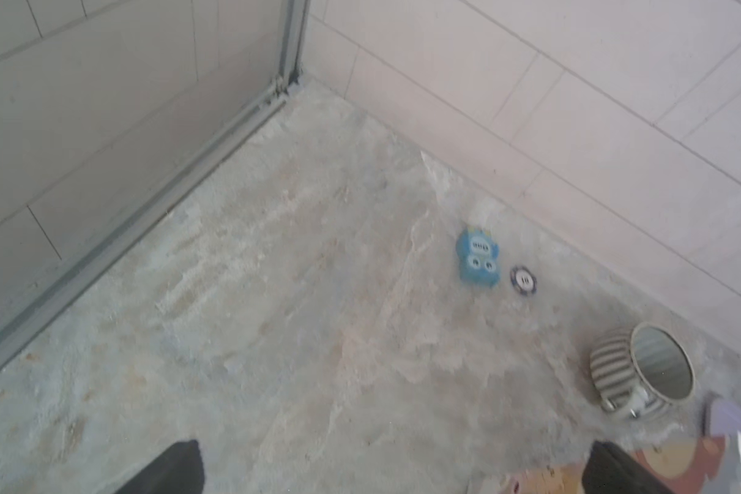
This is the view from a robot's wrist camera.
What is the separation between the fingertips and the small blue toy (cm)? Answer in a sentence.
The small blue toy is located 43.1 centimeters from the end effector's fingertips.
